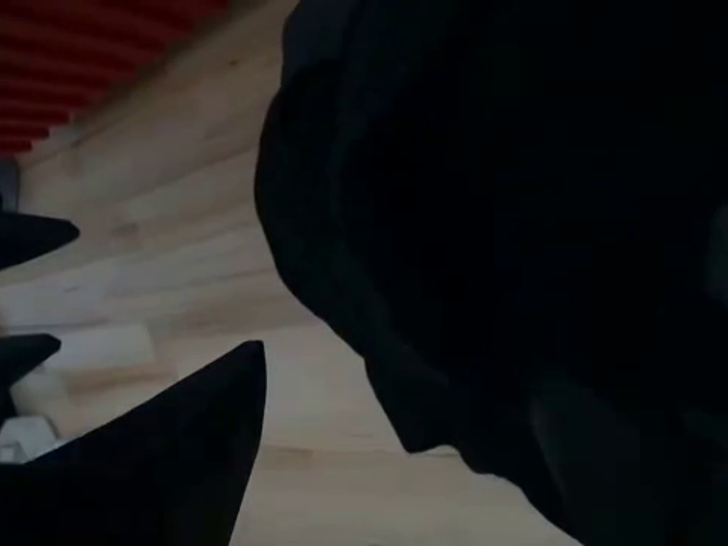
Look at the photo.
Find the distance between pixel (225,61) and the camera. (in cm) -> 38.5cm
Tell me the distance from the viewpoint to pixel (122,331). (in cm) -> 50.7cm
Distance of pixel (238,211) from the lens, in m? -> 0.409m
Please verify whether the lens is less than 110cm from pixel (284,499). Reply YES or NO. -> YES
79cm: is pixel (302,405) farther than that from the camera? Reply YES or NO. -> NO
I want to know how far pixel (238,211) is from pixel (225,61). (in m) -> 0.118m
